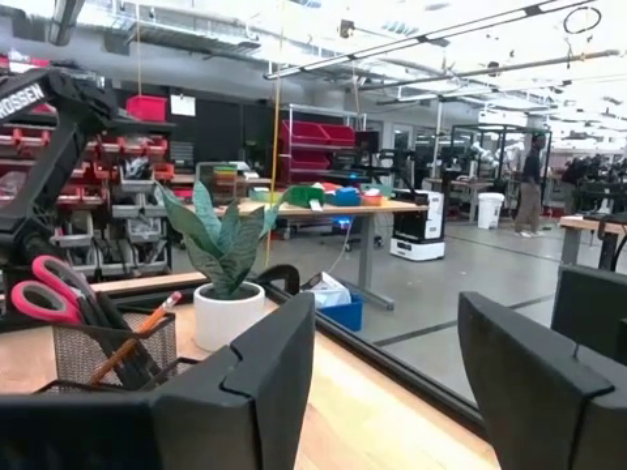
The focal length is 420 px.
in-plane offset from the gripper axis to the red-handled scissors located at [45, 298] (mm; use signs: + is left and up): [305, -145]
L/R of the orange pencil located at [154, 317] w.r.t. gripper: left
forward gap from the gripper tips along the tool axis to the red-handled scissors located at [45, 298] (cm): 26.7
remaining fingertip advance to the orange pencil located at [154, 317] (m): 0.240
